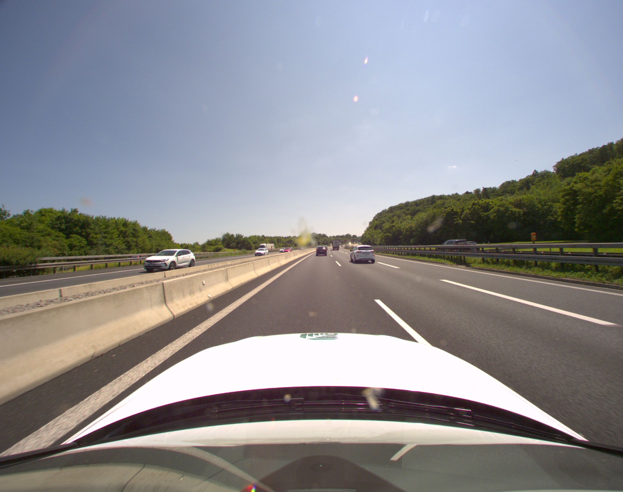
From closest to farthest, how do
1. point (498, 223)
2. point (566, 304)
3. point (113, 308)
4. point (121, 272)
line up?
point (113, 308)
point (566, 304)
point (121, 272)
point (498, 223)

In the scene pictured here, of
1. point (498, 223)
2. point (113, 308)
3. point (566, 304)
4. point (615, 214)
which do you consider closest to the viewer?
point (113, 308)

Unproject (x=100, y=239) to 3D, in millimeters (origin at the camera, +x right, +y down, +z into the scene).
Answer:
(-51022, -1084, 55150)

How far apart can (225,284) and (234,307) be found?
8.17 feet

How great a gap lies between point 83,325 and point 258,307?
3.18 metres

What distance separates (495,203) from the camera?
78112 millimetres

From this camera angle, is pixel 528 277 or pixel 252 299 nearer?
pixel 252 299

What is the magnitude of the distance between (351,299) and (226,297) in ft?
12.4

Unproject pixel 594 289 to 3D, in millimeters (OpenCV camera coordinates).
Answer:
(9452, 1492, 7920)

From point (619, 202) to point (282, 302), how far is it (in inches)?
1880

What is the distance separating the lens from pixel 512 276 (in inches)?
442

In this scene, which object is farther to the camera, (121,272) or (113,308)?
(121,272)

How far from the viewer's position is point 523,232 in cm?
7197

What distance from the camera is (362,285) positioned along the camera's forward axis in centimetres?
898

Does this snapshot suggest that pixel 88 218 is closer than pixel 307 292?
No

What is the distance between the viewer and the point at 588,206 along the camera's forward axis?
35551 millimetres

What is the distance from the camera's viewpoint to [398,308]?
18.6 feet

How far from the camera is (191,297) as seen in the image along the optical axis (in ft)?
19.7

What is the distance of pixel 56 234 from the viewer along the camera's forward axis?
44.9 m

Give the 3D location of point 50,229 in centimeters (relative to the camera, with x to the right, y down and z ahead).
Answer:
(-5317, -308, 4678)

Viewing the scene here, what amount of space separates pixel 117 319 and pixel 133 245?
77.8 m

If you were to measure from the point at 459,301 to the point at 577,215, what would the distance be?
51996mm

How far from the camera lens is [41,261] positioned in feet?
51.9
